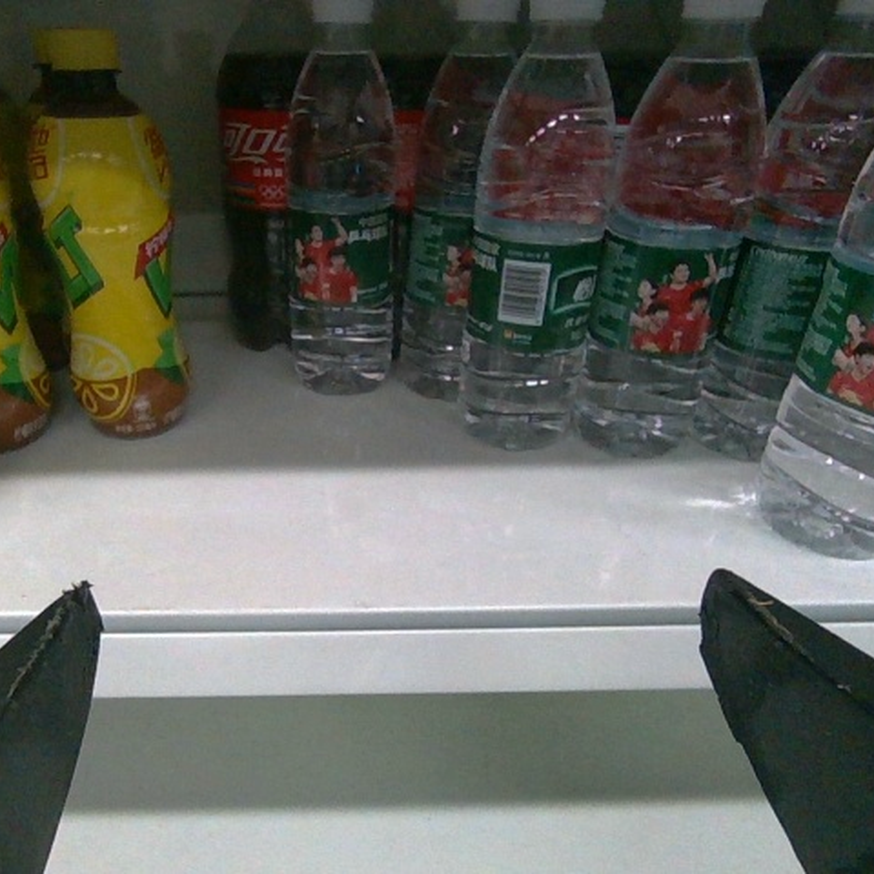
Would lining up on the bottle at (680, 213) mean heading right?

yes

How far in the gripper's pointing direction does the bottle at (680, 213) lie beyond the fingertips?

26.2 cm

